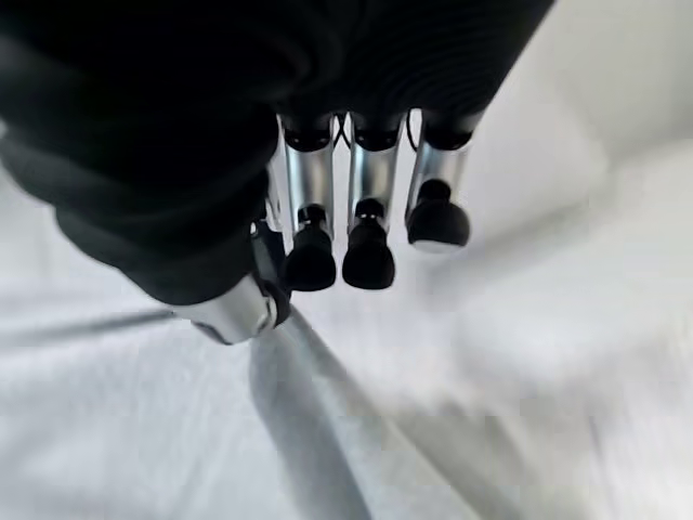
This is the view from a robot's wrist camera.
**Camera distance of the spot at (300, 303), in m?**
0.255

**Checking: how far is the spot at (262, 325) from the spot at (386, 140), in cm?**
7.5

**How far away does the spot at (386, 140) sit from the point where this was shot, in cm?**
11.8

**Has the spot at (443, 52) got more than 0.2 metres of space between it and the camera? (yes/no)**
No.

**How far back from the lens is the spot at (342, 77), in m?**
0.066

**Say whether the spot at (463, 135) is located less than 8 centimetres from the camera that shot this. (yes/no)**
No.

